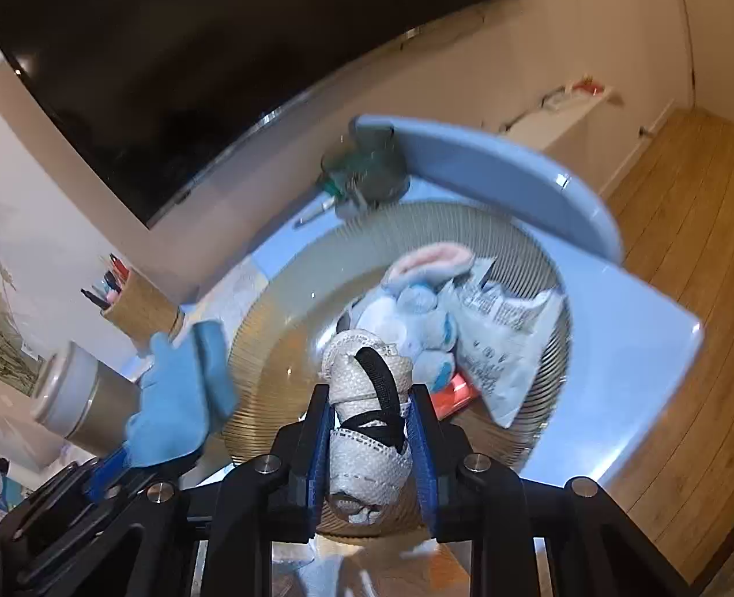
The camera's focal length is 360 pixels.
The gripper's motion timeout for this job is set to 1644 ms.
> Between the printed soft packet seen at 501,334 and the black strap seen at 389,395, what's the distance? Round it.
0.11 m
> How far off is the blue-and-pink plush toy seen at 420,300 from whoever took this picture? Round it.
0.25 m
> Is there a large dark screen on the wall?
Yes, a large dark screen is on the wall.
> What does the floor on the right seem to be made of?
The floor seems to be made of wood or wood-look planks.
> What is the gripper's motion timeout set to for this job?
The motion timeout is set to 1644 ms.
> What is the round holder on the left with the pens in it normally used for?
It is normally used for keeping pens and similar items upright and within reach.
